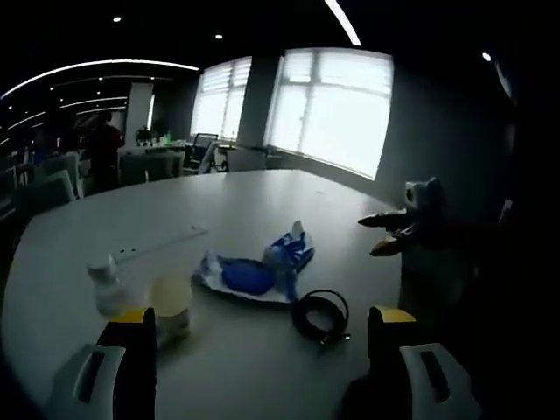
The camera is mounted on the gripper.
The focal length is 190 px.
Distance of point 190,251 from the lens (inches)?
Roughly 16.8 inches.
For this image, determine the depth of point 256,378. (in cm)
About 19.8 centimeters from the camera.
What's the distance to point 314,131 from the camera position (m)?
I'd estimate 2.352 meters.
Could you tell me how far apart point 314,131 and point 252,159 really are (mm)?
Just about 1262 millimeters.
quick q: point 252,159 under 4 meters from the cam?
Yes
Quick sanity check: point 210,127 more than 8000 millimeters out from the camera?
No
